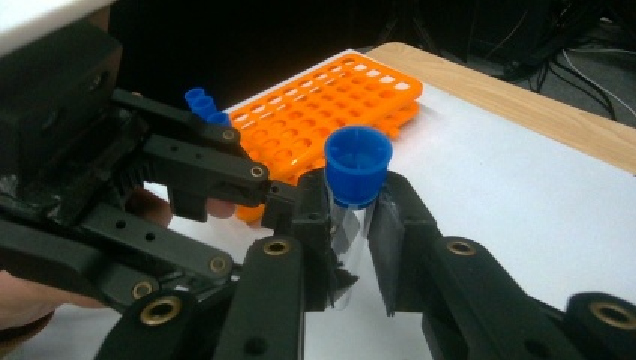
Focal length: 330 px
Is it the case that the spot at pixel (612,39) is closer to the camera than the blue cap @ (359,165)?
nope
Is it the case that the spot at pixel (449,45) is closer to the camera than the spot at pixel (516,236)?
nope
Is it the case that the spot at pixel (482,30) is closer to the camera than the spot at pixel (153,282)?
nope
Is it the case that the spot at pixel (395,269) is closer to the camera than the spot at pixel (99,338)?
yep
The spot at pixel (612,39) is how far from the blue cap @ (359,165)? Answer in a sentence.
The straight-line distance between the blue cap @ (359,165) and the spot at pixel (612,39) is 212.6cm.
